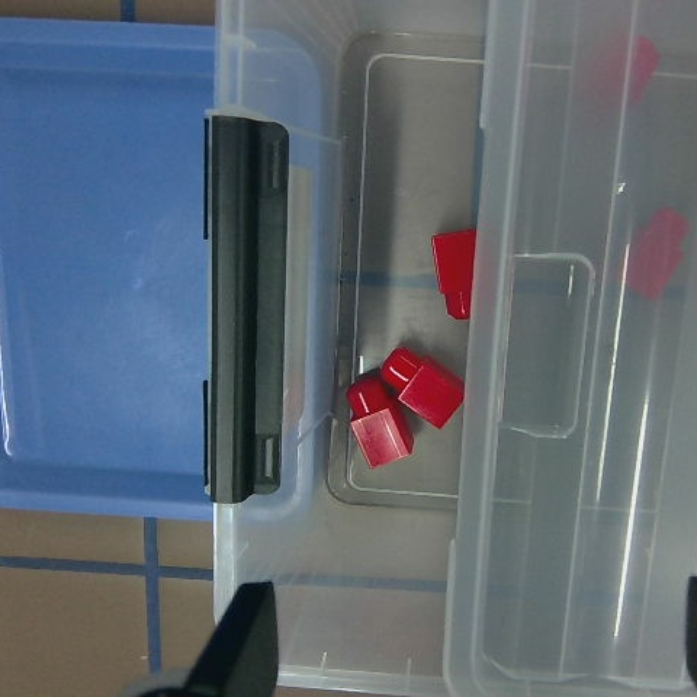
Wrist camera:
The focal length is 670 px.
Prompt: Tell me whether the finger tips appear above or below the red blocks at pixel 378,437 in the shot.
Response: below

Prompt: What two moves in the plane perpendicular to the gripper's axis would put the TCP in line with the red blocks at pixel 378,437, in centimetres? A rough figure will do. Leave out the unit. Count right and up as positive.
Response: [-5, -3]

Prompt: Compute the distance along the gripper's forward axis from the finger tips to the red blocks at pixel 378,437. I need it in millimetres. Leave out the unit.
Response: 289

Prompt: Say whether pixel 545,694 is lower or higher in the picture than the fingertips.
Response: lower

